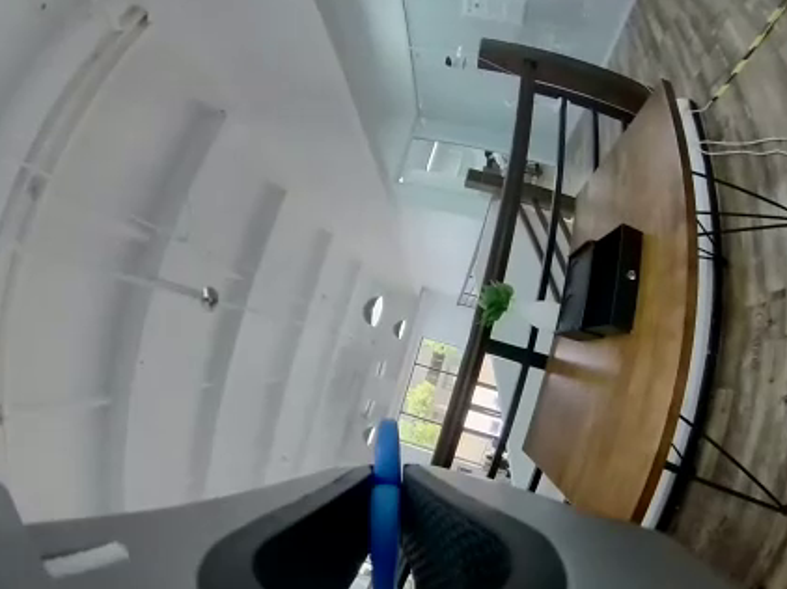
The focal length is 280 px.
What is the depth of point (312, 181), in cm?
328.2
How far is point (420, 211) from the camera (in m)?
3.988
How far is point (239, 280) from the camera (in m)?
3.430
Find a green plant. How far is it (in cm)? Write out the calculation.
Location: (495, 301)
Endpoints: (484, 324), (501, 283)
Size in the image = sqrt((501 - 484)^2 + (324 - 283)^2) = 44 px
Actual size ≈ 15.3 cm
Distance = focal length * actual size / size in the image = 280 * 15.3 / 44 = 97.4 cm
